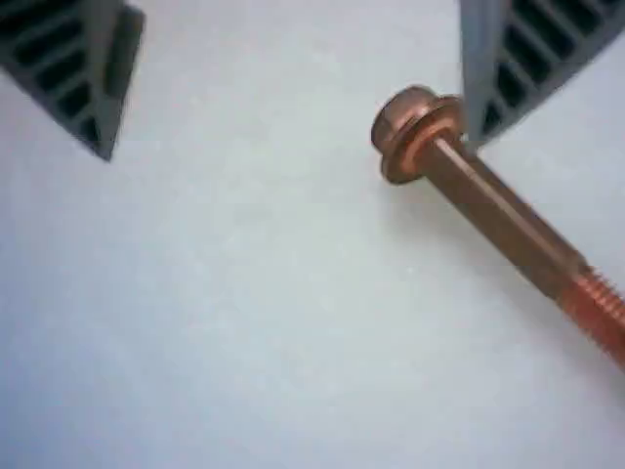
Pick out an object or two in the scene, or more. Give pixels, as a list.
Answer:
- bolt (489, 209)

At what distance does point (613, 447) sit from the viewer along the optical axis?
254mm

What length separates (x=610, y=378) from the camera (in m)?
0.233

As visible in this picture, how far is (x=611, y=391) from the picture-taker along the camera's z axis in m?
0.237
